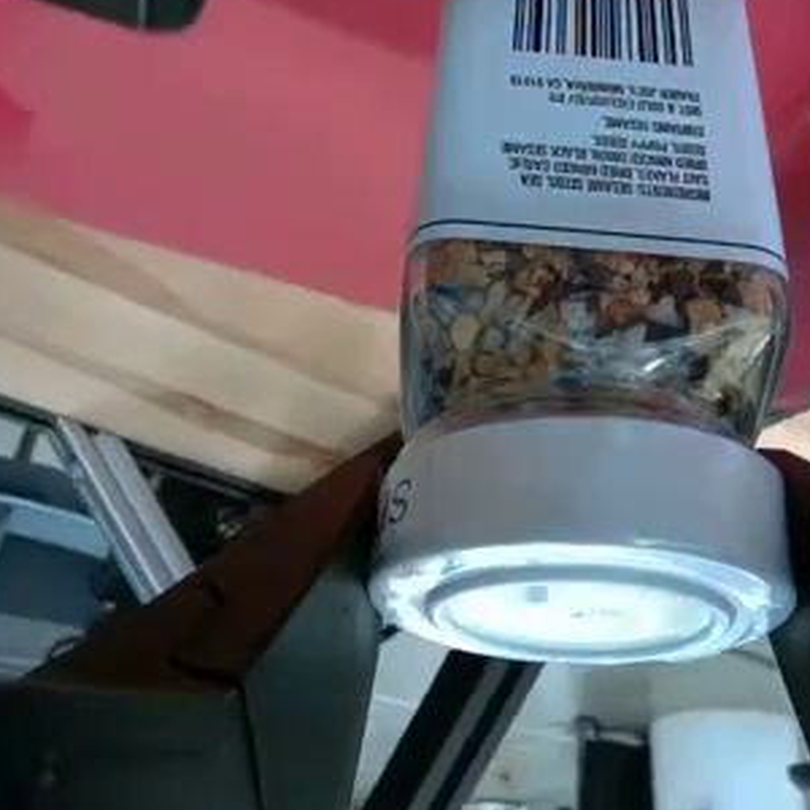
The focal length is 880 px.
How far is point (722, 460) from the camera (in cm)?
8.6
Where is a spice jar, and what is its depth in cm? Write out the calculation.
Pixel: (581, 279)
Edge pixels: (409, 256), (788, 294)
Size in pixels = √((788 − 409)² + (294 − 256)²) = 381 px
True size ≈ 4.2 cm
Distance from the camera = focal length × true size / size in pixels = 880 × 4.2 / 381 = 9.7 cm
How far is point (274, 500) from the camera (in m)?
0.414
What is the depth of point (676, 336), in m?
0.091
